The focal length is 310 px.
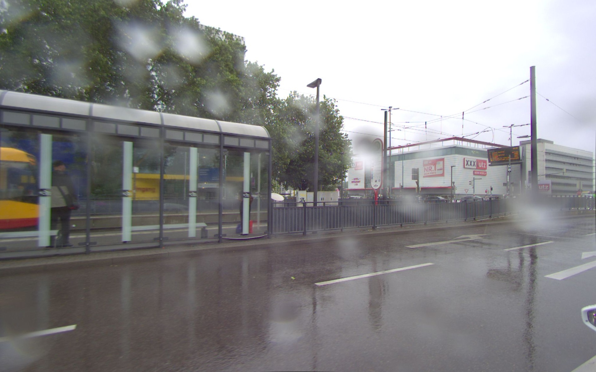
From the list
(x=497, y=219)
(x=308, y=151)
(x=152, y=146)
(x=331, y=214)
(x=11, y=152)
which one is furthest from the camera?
(x=308, y=151)

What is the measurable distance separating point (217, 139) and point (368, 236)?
206 inches

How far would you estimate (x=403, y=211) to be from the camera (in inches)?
451

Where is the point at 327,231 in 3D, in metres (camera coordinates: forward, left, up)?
(9.37, -0.85, -1.28)

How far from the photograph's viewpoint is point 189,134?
289 inches

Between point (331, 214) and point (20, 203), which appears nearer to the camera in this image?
point (331, 214)

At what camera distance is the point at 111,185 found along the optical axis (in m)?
6.48

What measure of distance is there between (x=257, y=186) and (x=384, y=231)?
436 centimetres

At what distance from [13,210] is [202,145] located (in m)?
7.42

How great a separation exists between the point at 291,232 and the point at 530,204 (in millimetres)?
15817

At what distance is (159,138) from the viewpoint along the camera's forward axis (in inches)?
273

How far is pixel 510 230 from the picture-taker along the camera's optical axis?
16.1m

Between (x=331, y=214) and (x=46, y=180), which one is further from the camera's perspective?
(x=331, y=214)

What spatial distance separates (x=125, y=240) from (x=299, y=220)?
4.44 meters

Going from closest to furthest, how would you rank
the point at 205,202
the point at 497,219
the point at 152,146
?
the point at 152,146
the point at 497,219
the point at 205,202

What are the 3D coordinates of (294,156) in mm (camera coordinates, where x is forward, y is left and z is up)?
(42910, 806, 4299)

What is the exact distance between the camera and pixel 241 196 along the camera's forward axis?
8460 millimetres

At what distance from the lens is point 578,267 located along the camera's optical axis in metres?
5.93

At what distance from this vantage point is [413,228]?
1076 cm

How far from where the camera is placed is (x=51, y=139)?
7.28 metres

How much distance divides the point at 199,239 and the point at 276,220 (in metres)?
2.15

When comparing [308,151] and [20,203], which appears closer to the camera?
[20,203]

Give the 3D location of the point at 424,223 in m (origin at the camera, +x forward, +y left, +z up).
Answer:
(11.84, -4.81, -1.30)
